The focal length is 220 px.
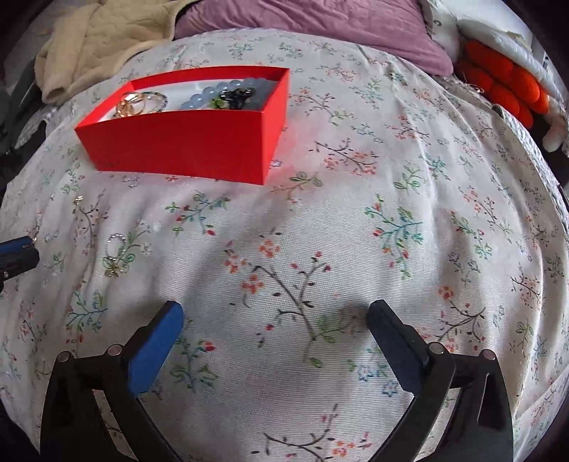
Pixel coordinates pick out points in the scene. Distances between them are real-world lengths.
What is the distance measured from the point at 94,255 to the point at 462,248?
269mm

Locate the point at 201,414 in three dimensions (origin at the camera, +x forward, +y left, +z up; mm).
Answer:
(74, 36, -82)

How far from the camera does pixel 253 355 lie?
92 mm

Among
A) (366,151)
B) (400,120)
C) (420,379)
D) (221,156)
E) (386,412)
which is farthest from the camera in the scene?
(400,120)

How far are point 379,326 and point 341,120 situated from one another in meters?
0.190

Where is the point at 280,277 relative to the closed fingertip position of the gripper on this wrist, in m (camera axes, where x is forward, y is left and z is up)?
(-0.019, 0.000, 0.018)

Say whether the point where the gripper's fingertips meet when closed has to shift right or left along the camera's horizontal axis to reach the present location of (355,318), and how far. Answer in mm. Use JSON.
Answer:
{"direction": "right", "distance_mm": 39}

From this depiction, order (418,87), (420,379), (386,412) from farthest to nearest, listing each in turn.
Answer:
(418,87), (386,412), (420,379)

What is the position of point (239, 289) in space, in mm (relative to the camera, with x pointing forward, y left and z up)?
(108, 20, -25)

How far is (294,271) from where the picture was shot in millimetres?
112

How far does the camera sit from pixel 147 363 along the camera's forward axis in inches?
2.47

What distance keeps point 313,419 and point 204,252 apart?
105 mm

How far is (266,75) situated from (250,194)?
0.114 metres

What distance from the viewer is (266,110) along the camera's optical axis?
10.7 centimetres

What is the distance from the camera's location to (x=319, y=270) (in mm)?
113

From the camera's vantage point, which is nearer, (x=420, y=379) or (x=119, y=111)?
(x=420, y=379)

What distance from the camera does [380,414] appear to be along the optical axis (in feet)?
0.240

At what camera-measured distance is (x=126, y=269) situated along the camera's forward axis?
0.114 m

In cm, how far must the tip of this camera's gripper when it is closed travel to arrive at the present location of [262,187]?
7.3

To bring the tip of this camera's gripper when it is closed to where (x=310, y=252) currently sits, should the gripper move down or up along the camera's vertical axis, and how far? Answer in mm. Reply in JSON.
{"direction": "up", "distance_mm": 30}

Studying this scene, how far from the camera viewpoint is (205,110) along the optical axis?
102 millimetres

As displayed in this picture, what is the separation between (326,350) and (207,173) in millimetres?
136

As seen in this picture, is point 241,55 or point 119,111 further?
point 241,55

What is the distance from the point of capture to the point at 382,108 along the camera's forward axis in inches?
8.06

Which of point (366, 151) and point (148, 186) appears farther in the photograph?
point (366, 151)

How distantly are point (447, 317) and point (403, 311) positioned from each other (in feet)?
0.116

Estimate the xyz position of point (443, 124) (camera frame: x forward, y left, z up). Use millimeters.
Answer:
(200, -222, 155)
